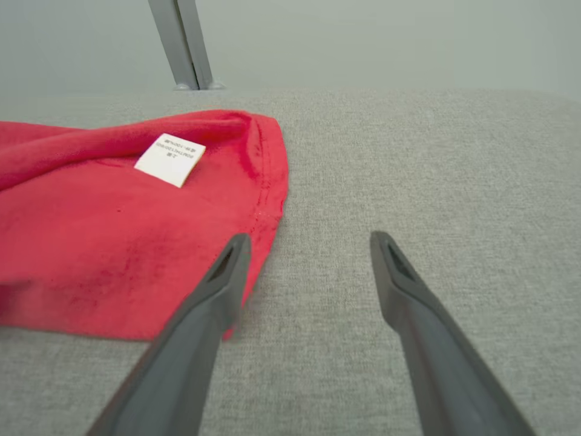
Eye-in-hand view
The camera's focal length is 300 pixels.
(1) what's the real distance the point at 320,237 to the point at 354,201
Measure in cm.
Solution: About 4cm, straight-line.
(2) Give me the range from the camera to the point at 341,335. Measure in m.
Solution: It's 0.14m away.
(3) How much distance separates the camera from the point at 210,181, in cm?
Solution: Estimated at 18cm.
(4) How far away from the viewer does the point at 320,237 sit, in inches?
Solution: It's 7in away.
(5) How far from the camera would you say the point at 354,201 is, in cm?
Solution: It's roughly 19cm from the lens.
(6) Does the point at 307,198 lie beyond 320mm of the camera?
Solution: no
